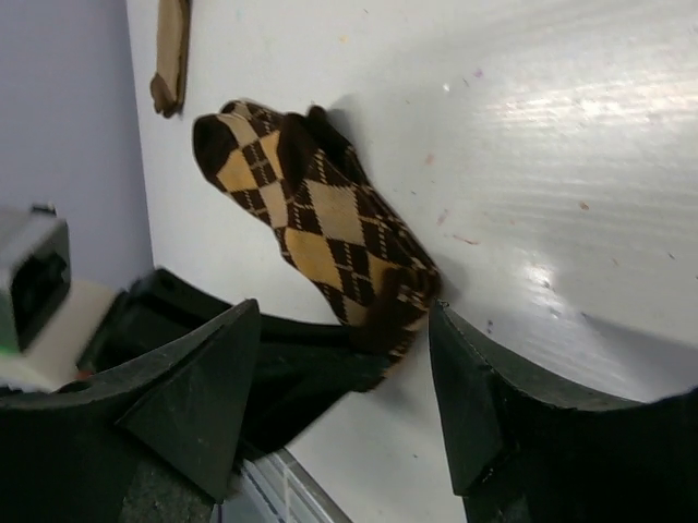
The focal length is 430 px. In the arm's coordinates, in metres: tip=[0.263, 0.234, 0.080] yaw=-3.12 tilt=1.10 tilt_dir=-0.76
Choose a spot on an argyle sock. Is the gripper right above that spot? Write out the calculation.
Argyle sock: pixel (327, 223)
Spot straight below the gripper: (470, 284)
Offset right in the picture ≈ -0.083 m
Offset up in the picture ≈ 0.021 m
Picture right, in the arm's axes = (cos(yaw), sin(yaw)) = (cos(-3.12), sin(-3.12)) = (-1.000, -0.022)
Picture up, in the arm's axes = (-sin(yaw), cos(yaw)) = (0.022, -1.000)
Move = offset right × picture right + offset up × picture up = -0.083 × (-1.000, -0.022) + 0.021 × (0.022, -1.000) = (0.083, -0.019) m
New position = tip + move = (0.263, 0.234) + (0.083, -0.019) = (0.346, 0.215) m
Distance to move = √(0.083² + (-0.019)²) = 0.085 m
Lined up (within 0.02 m)? 0.085 ≥ 0.02, so no
